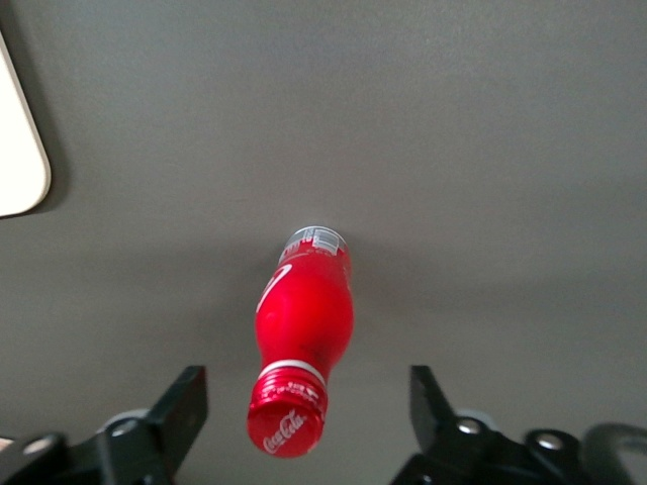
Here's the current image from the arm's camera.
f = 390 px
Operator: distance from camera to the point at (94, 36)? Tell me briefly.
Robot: Roughly 10.0in.
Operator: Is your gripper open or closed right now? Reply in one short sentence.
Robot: The gripper is open.
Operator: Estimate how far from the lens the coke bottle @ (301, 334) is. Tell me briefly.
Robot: 6.2in.
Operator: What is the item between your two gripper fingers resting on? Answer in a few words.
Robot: A plain grey surface.
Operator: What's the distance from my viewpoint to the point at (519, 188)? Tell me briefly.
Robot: It's 11.2in away.
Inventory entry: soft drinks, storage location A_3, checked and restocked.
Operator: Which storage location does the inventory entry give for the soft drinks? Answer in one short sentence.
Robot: The soft drinks are in storage location A_3.
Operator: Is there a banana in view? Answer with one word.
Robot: No
